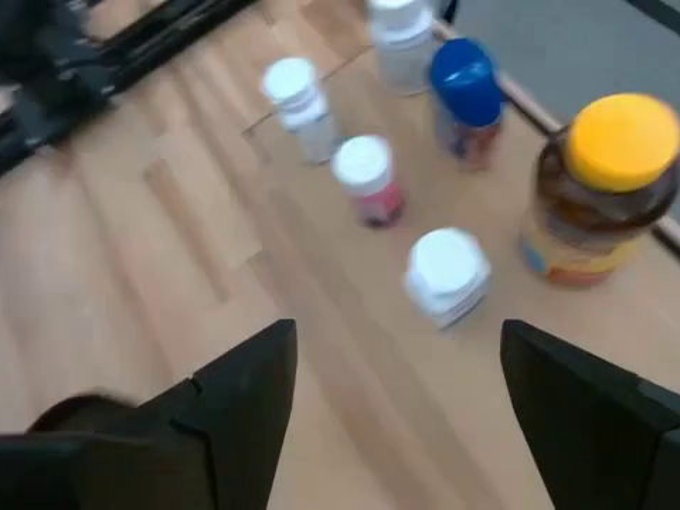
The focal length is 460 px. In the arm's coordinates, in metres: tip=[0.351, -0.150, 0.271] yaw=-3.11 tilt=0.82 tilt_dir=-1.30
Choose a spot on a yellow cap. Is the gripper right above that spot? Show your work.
Yellow cap: pixel (624, 148)
Where the gripper would land: (460, 421)
Error right in the picture ≈ 0.092 m
Error up in the picture ≈ 0.108 m
Picture right, in the arm's axes = (cos(yaw), sin(yaw)) = (cos(-3.11), sin(-3.11)) = (-1.000, -0.032)
Picture up, in the arm's axes = (-sin(yaw), cos(yaw)) = (0.032, -1.000)
Move = error right × picture right + error up × picture up = 0.092 × (-1.000, -0.032) + 0.108 × (0.032, -1.000) = (-0.089, -0.111) m
Goal = tip + move = (0.351, -0.150) + (-0.089, -0.111) = (0.262, -0.261) m
Distance to move = √((-0.089)² + (-0.111)²) = 0.142 m
Lined up (within 0.02 m)? 0.142 ≥ 0.02, so no
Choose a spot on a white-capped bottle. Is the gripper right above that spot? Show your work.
White-capped bottle: pixel (293, 91)
Where the gripper would land: (460, 421)
Error right in the picture ≈ -0.097 m
Error up in the picture ≈ 0.224 m
Picture right, in the arm's axes = (cos(yaw), sin(yaw)) = (cos(-3.11), sin(-3.11)) = (-1.000, -0.032)
Picture up, in the arm's axes = (-sin(yaw), cos(yaw)) = (0.032, -1.000)
Move = error right × picture right + error up × picture up = -0.097 × (-1.000, -0.032) + 0.224 × (0.032, -1.000) = (0.104, -0.221) m
Goal = tip + move = (0.351, -0.150) + (0.104, -0.221) = (0.455, -0.371) m
Distance to move = √(0.104² + (-0.221)²) = 0.244 m
Lined up (within 0.02 m)? 0.244 ≥ 0.02, so no
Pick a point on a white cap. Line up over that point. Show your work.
White cap: pixel (361, 160)
Where the gripper would land: (460, 421)
Error right in the picture ≈ -0.047 m
Error up in the picture ≈ 0.161 m
Picture right, in the arm's axes = (cos(yaw), sin(yaw)) = (cos(-3.11), sin(-3.11)) = (-1.000, -0.032)
Picture up, in the arm's axes = (-sin(yaw), cos(yaw)) = (0.032, -1.000)
Move = error right × picture right + error up × picture up = -0.047 × (-1.000, -0.032) + 0.161 × (0.032, -1.000) = (0.052, -0.159) m
Goal = tip + move = (0.351, -0.150) + (0.052, -0.159) = (0.403, -0.309) m
Distance to move = √(0.052² + (-0.159)²) = 0.167 m
Already lined up (within 0.02 m)? 0.167 ≥ 0.02, so no
